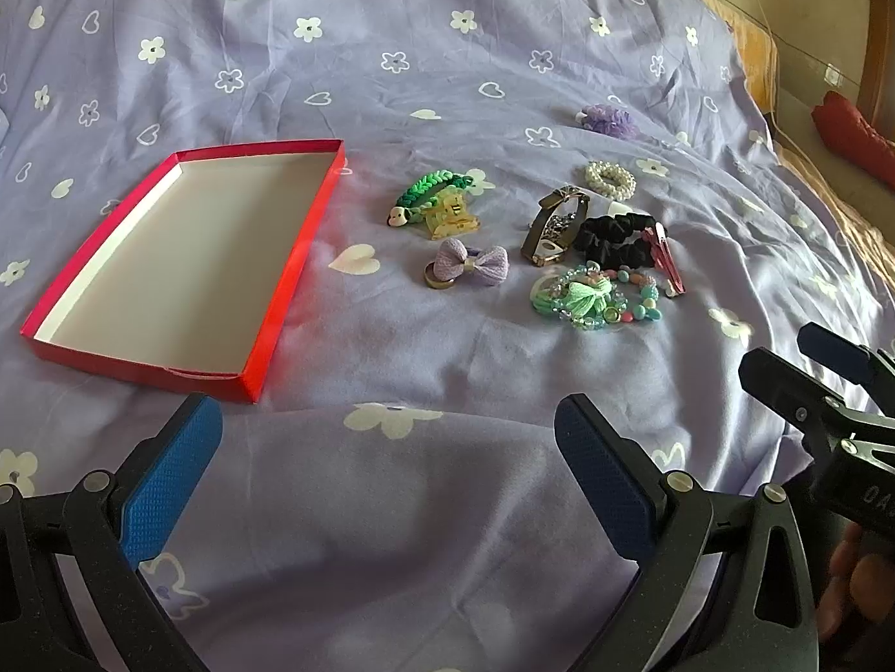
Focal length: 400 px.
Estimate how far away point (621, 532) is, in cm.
6.2
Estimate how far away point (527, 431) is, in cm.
14.8
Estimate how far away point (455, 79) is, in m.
0.527
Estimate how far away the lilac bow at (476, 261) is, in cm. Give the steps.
True size ≈ 4.8 cm
Endpoints: (436, 258), (508, 265)
Apparent size = √((508 - 436)² + (265 - 258)²) = 72 px
Distance from the camera = focal length × true size / apparent size = 400 × 4.8 / 72 = 26.7 cm
